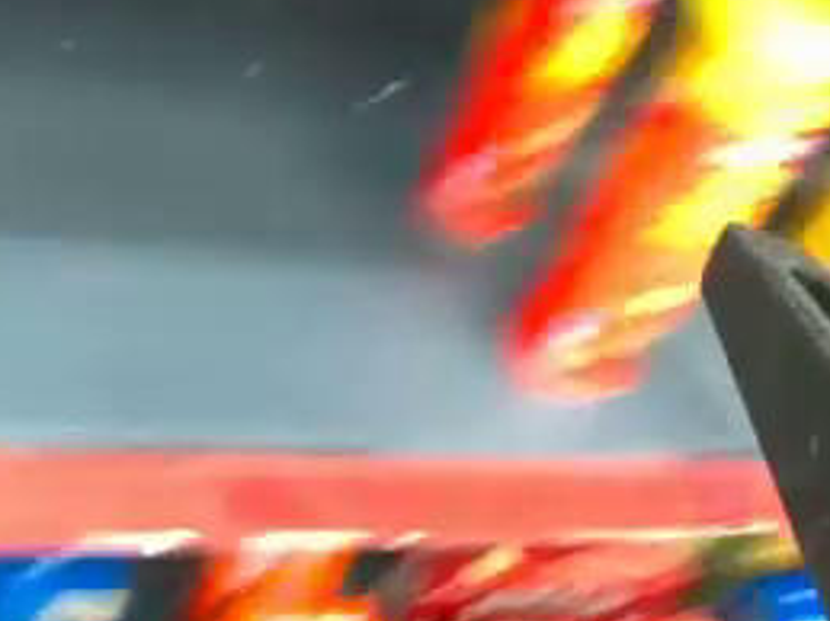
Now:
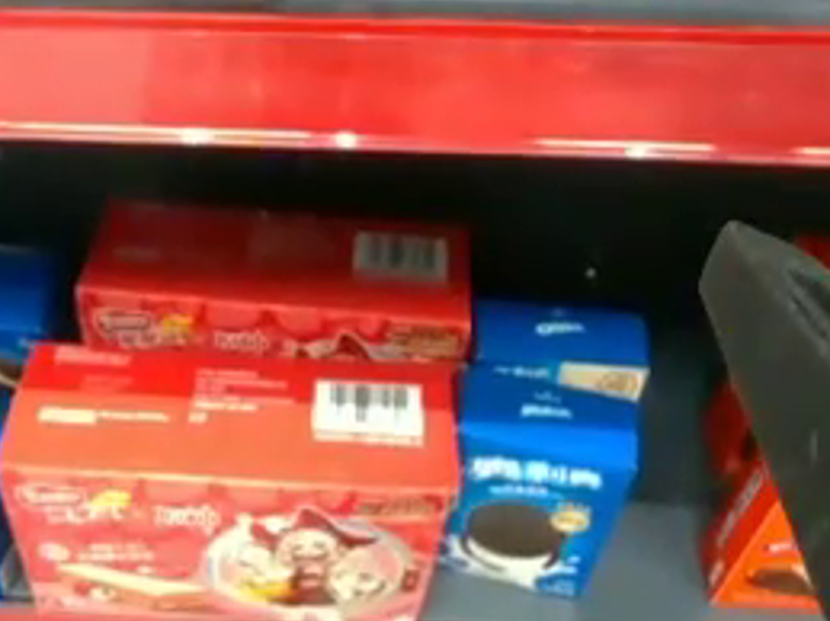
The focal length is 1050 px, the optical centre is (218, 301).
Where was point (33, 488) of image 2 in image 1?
out of view
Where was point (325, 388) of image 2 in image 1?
out of view
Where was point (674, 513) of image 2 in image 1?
out of view
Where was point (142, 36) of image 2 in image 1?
out of view
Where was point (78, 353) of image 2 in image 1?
out of view
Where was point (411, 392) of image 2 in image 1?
out of view
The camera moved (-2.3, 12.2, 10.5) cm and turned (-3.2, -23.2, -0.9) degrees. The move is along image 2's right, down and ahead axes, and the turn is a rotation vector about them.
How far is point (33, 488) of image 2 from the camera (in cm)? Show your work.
In image 1: out of view, so can't triangulate
Depth by eye ≈ 55.9 cm
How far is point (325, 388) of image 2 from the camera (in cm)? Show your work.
In image 1: out of view, so can't triangulate
Depth by eye ≈ 57.7 cm
